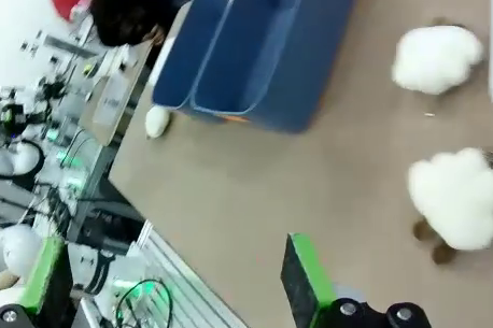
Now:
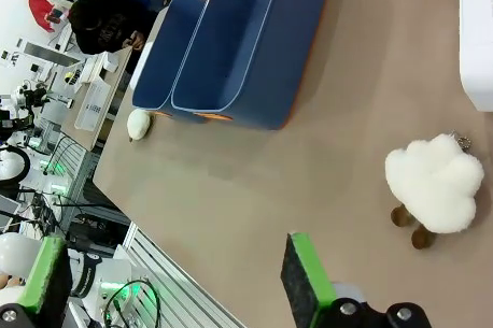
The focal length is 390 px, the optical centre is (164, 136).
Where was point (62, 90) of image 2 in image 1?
[81, 83]
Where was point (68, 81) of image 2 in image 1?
[87, 74]
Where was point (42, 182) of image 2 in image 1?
[58, 175]
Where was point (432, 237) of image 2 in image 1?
[453, 253]
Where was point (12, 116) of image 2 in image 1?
[27, 110]
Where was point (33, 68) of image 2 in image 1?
[53, 60]
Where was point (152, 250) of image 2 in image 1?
[166, 249]
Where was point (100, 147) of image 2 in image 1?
[117, 142]
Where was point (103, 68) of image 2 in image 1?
[123, 62]
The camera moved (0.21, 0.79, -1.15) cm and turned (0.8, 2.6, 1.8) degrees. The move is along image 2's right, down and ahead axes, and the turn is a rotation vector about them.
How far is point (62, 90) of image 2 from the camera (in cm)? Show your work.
Match in image 1: (81, 83)
Lens distortion: small
Corrected for the turn = (81, 83) rotated by (-0.8, -2.6, -1.8) degrees = (61, 91)
Shift in x = 61 - 62 = -1 px, too small to triangulate
Estimated depth: about 322.5 cm
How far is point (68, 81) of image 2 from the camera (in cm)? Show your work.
Match in image 1: (87, 74)
Lens distortion: small
Corrected for the turn = (87, 74) rotated by (-0.8, -2.6, -1.8) degrees = (67, 82)
Shift in x = 67 - 68 = -1 px, too small to triangulate
Estimated depth: about 291.5 cm
